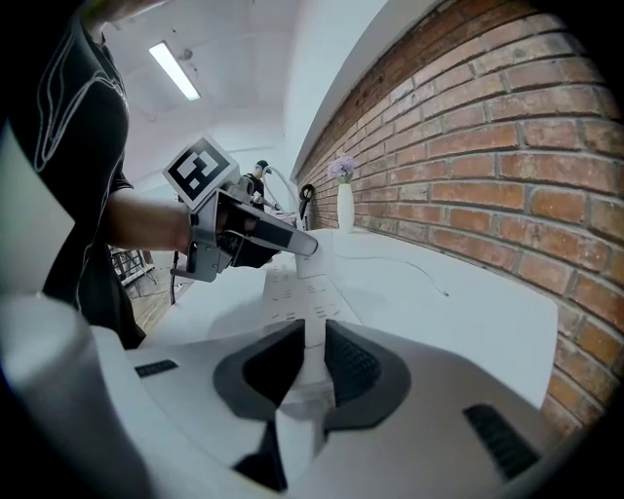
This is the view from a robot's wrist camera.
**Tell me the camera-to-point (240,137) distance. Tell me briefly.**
Estimated at 90.5 in.

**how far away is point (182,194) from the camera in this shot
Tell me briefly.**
I'd estimate 4.5 in.

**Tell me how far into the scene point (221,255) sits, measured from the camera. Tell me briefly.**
6.3 in from the camera.

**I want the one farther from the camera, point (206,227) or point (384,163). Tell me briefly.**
Point (384,163), by depth.

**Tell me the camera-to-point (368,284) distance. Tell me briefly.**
About 9.3 in.

